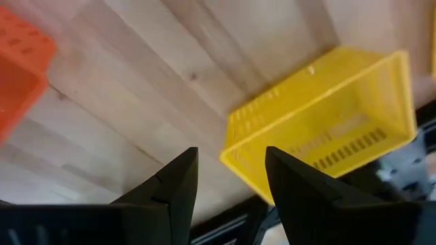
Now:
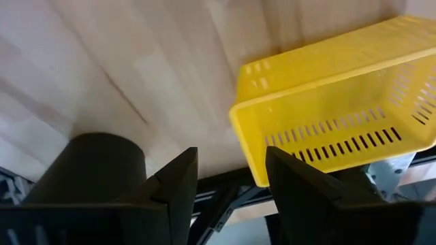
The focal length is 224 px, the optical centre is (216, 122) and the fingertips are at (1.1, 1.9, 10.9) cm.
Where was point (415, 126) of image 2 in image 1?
[395, 123]
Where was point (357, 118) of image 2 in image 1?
[346, 126]
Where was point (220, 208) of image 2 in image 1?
[253, 229]
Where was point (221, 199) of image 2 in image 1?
[253, 222]
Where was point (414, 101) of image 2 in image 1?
[383, 103]
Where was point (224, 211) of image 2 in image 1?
[257, 231]
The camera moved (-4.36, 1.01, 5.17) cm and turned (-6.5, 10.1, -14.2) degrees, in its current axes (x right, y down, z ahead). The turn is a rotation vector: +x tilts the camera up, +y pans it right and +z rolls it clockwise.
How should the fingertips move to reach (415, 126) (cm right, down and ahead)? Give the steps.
Match in image 1: (395, 123)
Lens distortion: small
Corrected for the turn = (395, 123) rotated by (6.5, -10.1, 14.2) degrees = (336, 133)
Parallax in x = 336 - 415 = -79 px
Pixels from centre = 336 - 216 = 120 px
Depth = (focal length × move right - pixels from centre × move ahead) / parallax = (224 × (-4.36) - 120 × 5.17) / (-79) = (-976.64 - 620.4) / (-79) = -1597.04 / (-79) = 20.2 cm
Right of the camera ≈ 18.3 cm
Down from the camera ≈ 0.3 cm
From the fingertips = (right, down, depth) - fingertips = (18.3, 0.3, 20.2) - (1.1, 1.9, 10.9) = (17.2, -1.6, 9.3) cm
Between the fingers? no
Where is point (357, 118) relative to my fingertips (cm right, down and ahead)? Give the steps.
Match in image 1: (346, 126)
Lens distortion: small
Corrected for the turn = (346, 126) rotated by (6.5, -10.1, 14.2) degrees = (296, 126)
Parallax in x = 296 - 357 = -61 px
Pixels from centre = 296 - 216 = 80 px
Depth = (focal length × move right - pixels from centre × move ahead) / parallax = (224 × (-4.36) - 80 × 5.17) / (-61) = (-976.64 - 413.6) / (-61) = -1390.24 / (-61) = 22.8 cm
Right of the camera ≈ 14.6 cm
Down from the camera ≈ -0.5 cm
From the fingertips = (right, down, depth) - fingertips = (14.6, -0.5, 22.8) - (1.1, 1.9, 10.9) = (13.5, -2.4, 11.9) cm
Between the fingers? no
